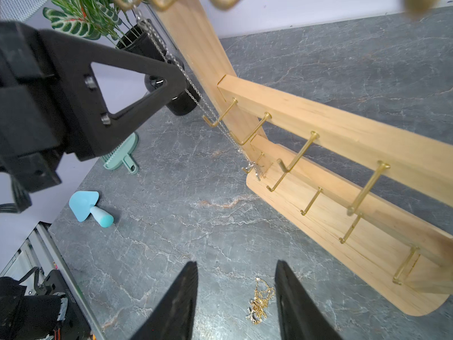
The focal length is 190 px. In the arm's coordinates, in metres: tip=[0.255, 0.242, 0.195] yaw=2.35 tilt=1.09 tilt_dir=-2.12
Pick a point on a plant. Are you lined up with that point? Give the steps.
Plant: at (88, 19)
Where the gripper would land, going straight down: (295, 288)
Offset right in the picture ≈ -0.254 m
Offset up in the picture ≈ 0.363 m
Picture right, in the arm's axes = (cos(yaw), sin(yaw)) = (cos(2.35), sin(2.35)) = (-0.703, 0.711)
Picture up, in the arm's axes = (-sin(yaw), cos(yaw)) = (-0.711, -0.703)
Move = offset right × picture right + offset up × picture up = -0.254 × (-0.703, 0.711) + 0.363 × (-0.711, -0.703) = (-0.080, -0.436) m
Goal = tip + move = (0.255, 0.242) + (-0.080, -0.436) = (0.175, -0.194) m
Distance to move = √((-0.080)² + (-0.436)²) = 0.443 m
Lined up (within 0.02 m)? 0.443 ≥ 0.02, so no
